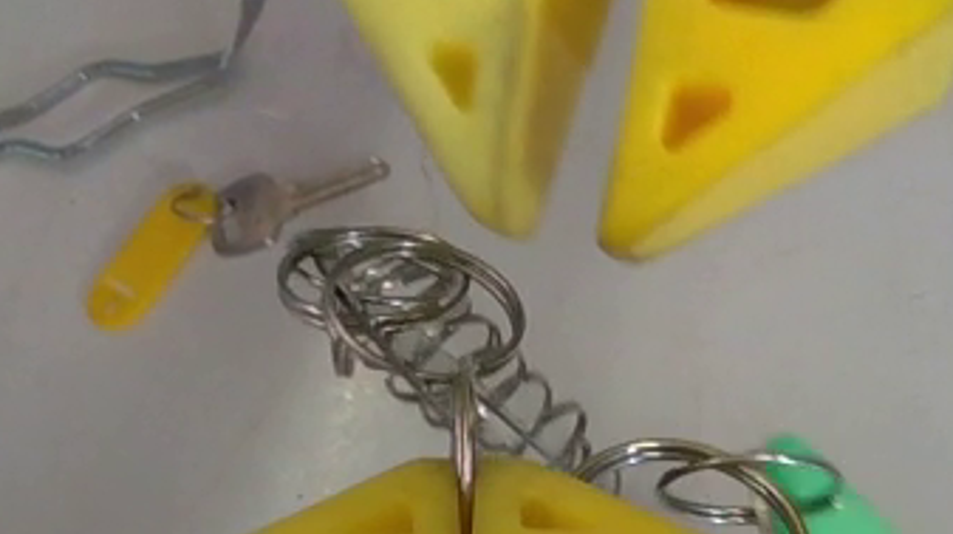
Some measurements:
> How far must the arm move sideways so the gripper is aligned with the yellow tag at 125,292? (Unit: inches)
left by 3.7
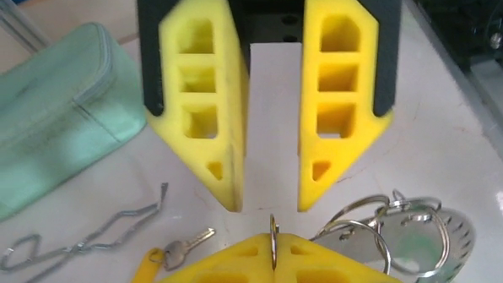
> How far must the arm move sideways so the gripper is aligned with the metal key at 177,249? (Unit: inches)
left by 3.4
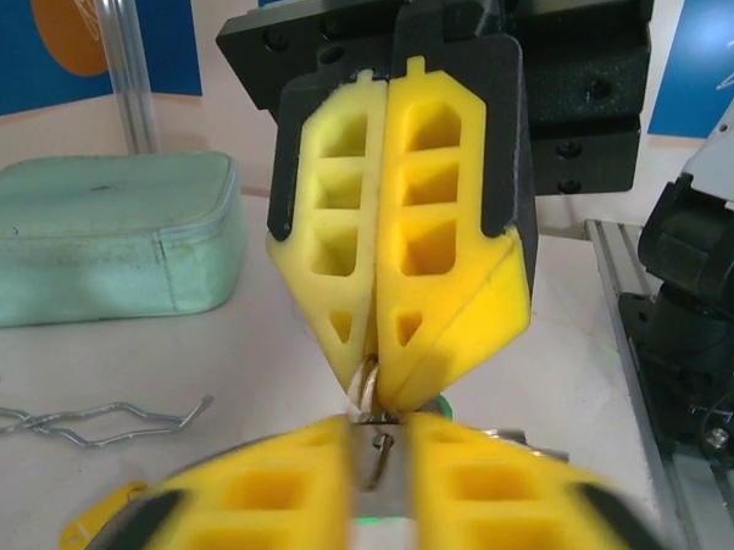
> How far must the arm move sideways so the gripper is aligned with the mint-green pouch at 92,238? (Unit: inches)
left by 9.5
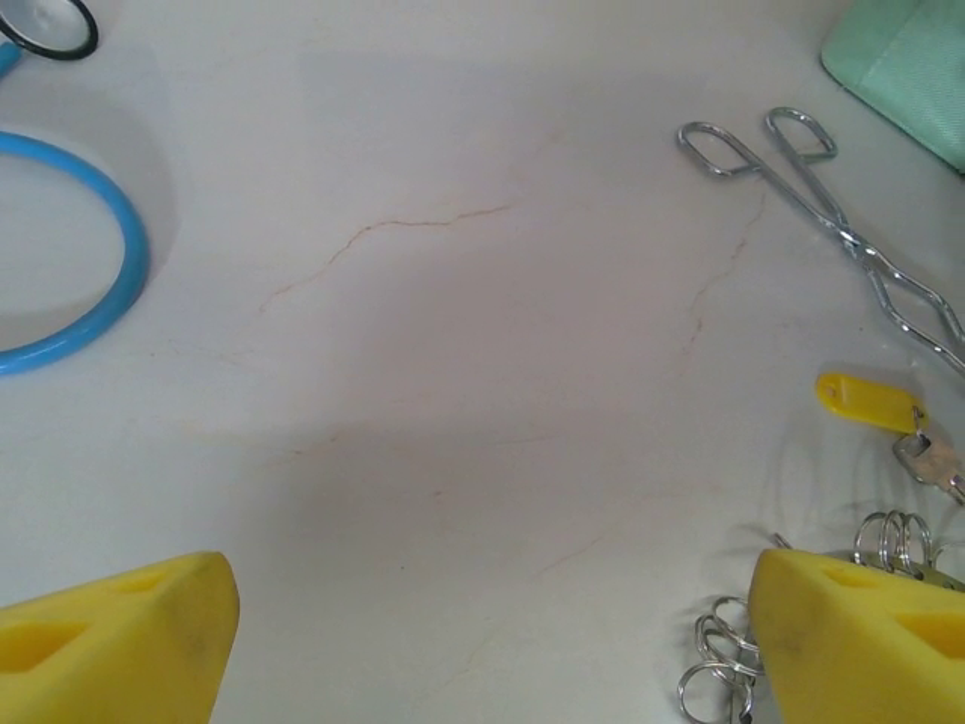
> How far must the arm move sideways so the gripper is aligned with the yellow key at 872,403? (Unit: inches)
right by 6.6
